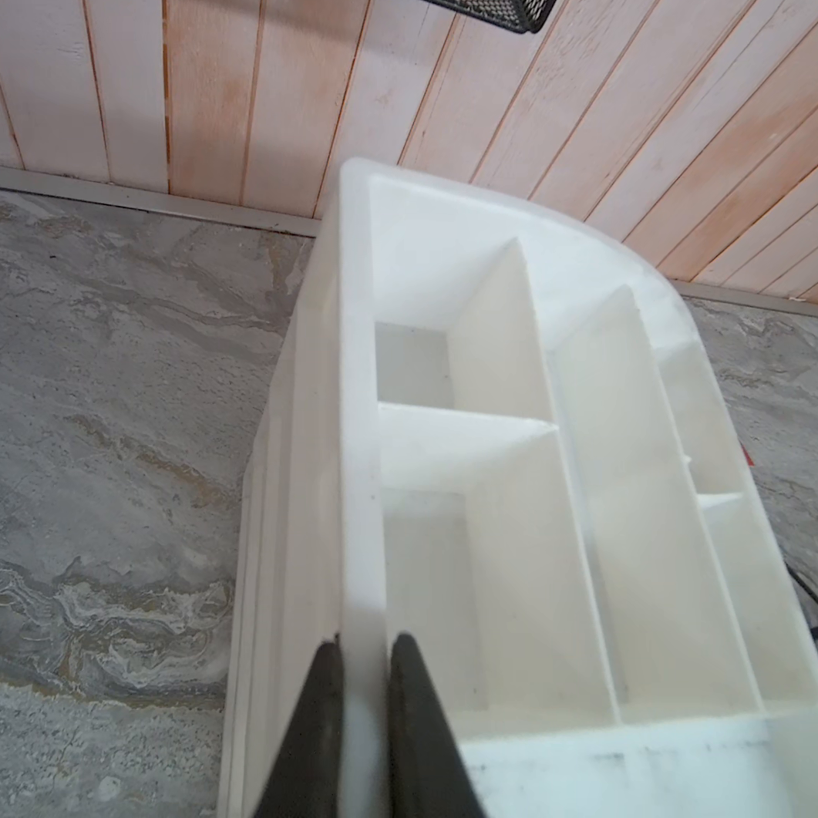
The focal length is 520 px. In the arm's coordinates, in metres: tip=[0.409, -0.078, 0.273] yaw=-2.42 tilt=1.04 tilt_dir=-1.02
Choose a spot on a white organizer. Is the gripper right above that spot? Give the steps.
White organizer: pixel (552, 504)
Where the gripper would land: (367, 659)
Error right in the image ≈ 0.074 m
Error up in the image ≈ 0.044 m
Image right, in the arm's axes = (cos(yaw), sin(yaw)) = (cos(-2.42), sin(-2.42)) = (-0.751, -0.661)
Image up, in the arm's axes = (-sin(yaw), cos(yaw)) = (0.661, -0.751)
Move = error right * image right + error up * image up = 0.074 * (-0.751, -0.661) + 0.044 * (0.661, -0.751) = (-0.026, -0.082) m
Goal = tip + move = (0.409, -0.078) + (-0.026, -0.082) = (0.383, -0.160) m
Length of the move = sqrt((-0.026)^2 + (-0.082)^2) = 0.086 m
Lined up (within 0.02 m)? 0.086 >= 0.02, so no
